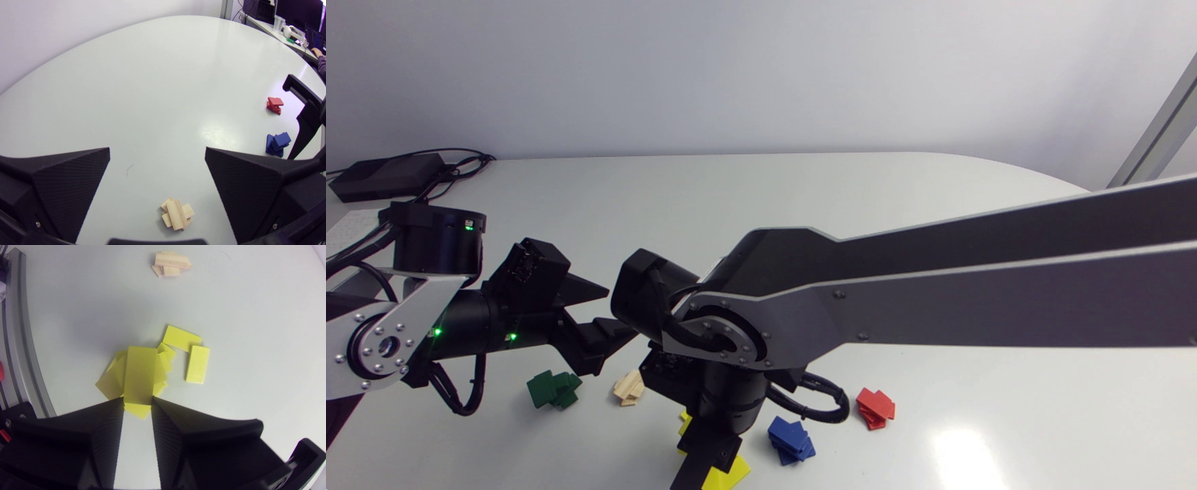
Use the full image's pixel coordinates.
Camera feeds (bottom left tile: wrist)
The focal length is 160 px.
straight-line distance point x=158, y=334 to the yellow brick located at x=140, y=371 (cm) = 7
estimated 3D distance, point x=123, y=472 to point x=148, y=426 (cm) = 9
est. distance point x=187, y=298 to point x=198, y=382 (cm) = 10
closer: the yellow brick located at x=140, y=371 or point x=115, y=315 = yellow brick located at x=140, y=371
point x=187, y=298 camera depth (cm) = 18
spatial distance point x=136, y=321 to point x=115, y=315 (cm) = 3
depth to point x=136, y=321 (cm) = 17
